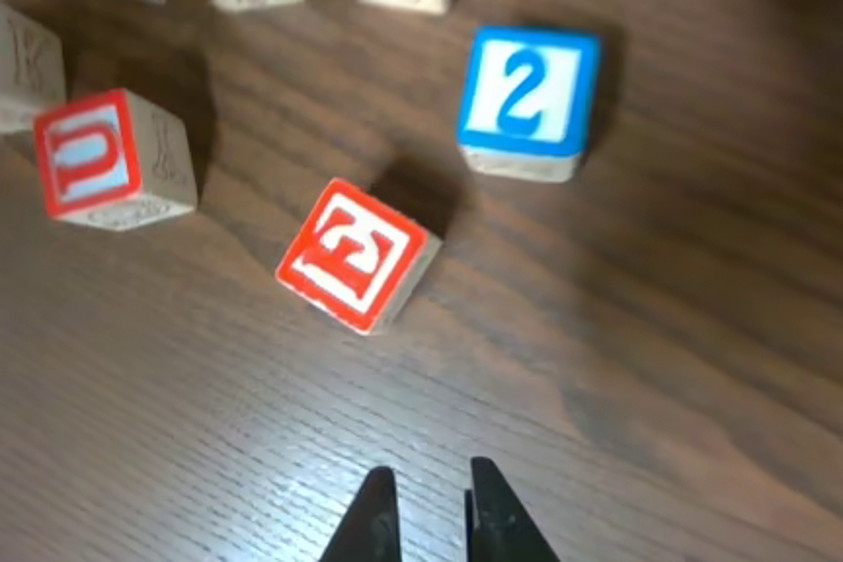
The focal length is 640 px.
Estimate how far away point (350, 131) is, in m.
0.191
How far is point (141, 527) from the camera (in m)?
0.199
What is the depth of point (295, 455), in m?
0.191
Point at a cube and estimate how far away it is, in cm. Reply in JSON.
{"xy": [531, 65], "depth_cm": 15.2}
